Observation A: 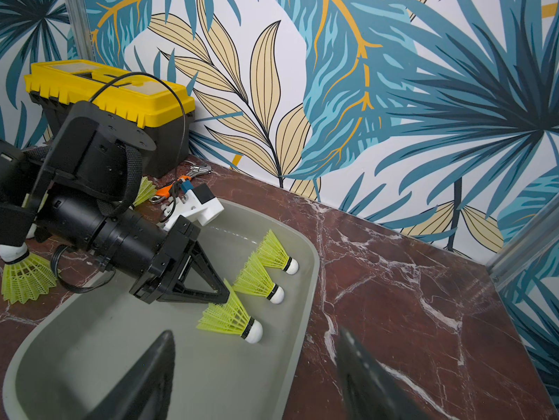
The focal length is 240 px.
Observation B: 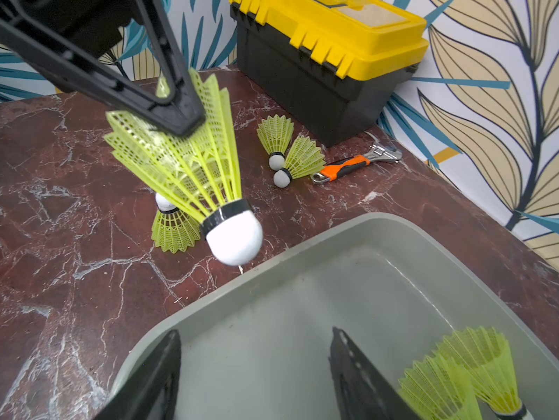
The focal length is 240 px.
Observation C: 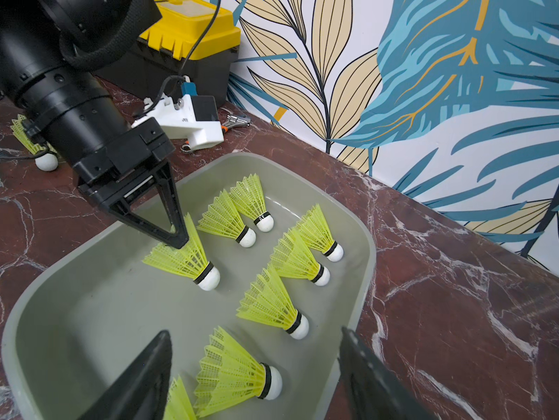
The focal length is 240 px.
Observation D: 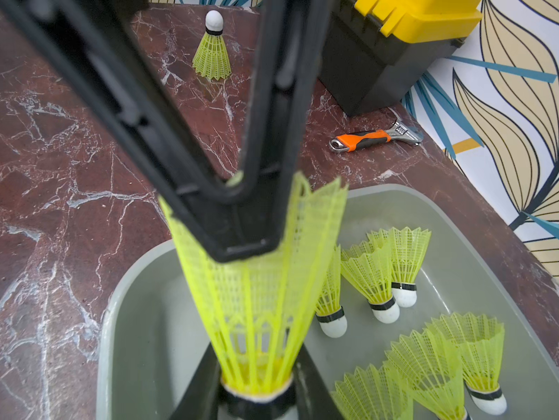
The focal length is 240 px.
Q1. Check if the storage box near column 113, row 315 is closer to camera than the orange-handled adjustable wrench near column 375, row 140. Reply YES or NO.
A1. YES.

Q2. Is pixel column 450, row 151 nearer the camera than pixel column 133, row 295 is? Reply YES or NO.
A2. NO.

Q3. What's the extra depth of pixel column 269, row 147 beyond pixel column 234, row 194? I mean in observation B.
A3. About 29.1 cm.

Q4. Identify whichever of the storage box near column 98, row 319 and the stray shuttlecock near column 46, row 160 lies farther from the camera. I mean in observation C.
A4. The stray shuttlecock.

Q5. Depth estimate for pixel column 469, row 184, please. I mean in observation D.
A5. About 44.6 cm.

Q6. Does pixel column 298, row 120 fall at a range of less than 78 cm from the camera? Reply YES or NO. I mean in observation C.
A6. YES.

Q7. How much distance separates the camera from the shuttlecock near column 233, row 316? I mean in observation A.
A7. About 29.9 cm.

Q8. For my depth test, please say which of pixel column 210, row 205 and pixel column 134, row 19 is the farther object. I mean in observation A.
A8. Pixel column 134, row 19.

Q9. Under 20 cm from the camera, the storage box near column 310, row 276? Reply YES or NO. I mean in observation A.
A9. NO.

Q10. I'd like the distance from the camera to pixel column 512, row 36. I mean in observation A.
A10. About 43.0 cm.

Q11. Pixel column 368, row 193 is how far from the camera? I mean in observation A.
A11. About 62.2 cm.

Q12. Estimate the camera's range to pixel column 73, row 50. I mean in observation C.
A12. About 14.9 cm.

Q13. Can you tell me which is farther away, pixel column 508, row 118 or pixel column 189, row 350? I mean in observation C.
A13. Pixel column 508, row 118.

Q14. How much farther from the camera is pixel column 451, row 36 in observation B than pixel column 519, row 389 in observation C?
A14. 9.0 cm.

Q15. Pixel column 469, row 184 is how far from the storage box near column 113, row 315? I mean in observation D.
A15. About 53.9 cm.

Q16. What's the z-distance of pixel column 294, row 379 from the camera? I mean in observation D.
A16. About 7.3 cm.

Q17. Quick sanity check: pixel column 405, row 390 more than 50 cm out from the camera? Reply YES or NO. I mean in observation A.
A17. NO.

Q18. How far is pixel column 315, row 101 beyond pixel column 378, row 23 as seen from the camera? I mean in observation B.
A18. About 7.9 cm.

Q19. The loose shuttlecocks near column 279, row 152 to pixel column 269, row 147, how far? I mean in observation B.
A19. About 2.4 cm.

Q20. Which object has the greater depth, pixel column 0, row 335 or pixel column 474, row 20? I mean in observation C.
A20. Pixel column 474, row 20.

